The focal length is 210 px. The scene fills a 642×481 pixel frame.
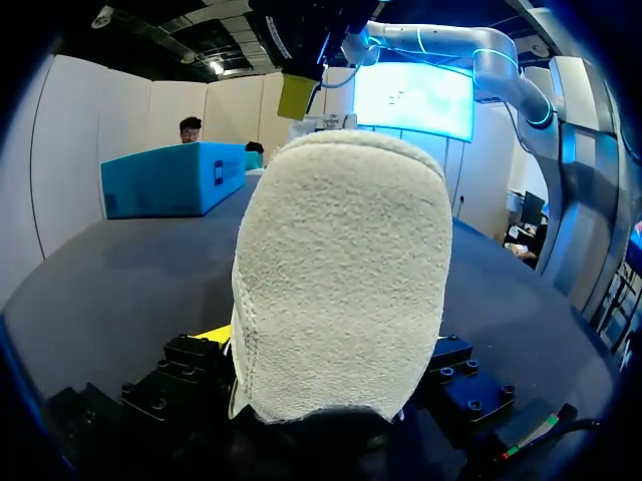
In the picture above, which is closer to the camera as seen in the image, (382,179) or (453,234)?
(382,179)

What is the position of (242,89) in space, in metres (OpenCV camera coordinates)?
(-0.933, -1.890, 1.935)

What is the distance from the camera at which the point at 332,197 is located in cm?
4.4

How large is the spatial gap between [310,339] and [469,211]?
2.831 metres

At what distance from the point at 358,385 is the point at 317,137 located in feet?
0.205

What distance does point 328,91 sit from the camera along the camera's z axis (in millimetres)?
1769

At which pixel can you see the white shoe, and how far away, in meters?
[342, 271], 0.045 meters

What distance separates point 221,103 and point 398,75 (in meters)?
2.073

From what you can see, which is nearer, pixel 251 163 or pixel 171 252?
pixel 171 252

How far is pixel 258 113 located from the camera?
2.054m

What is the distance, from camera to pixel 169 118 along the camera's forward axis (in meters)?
1.644

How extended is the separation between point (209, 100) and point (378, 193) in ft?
10.043

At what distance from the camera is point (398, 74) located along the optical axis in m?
1.246

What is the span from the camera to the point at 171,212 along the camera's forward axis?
0.342 metres

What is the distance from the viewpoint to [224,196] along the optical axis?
1.559ft

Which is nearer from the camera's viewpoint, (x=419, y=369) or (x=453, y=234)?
(x=419, y=369)

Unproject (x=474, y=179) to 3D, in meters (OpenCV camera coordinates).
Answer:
(1.884, -0.795, 1.972)

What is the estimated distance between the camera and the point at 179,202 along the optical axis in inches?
13.30
